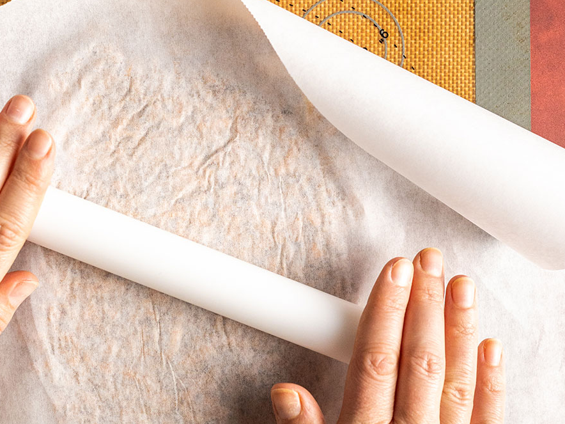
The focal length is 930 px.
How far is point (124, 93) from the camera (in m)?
0.408
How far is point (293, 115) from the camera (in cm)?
40.8
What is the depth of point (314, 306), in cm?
38.4
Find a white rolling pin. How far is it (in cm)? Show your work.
Pixel: (195, 274)
Endpoints: (40, 213), (354, 337)
Size in pixels = sqrt((354 - 40)**2 + (337 - 213)**2) = 338 px
True size ~ 13.9 cm
Depth = focal length * true size / size in pixels = 930 * 13.9 / 338 = 38.2 cm
